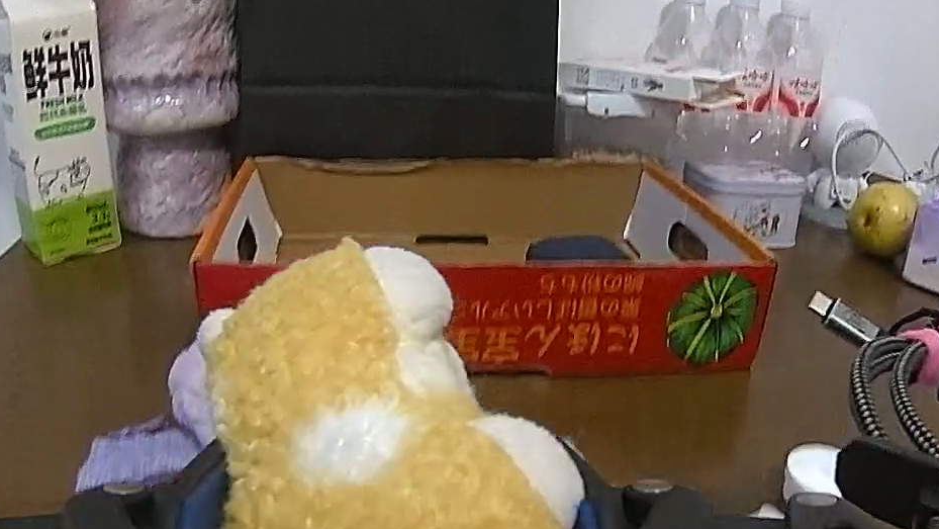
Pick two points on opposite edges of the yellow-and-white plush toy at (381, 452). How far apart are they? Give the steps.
True size ~ 5.5 cm
Endpoints: (226, 464), (557, 439)
Size in the image = sqrt((557 - 226)**2 + (464 - 439)**2) = 332 px
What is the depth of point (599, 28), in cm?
69.0
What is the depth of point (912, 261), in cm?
54.0
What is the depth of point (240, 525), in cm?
11.3
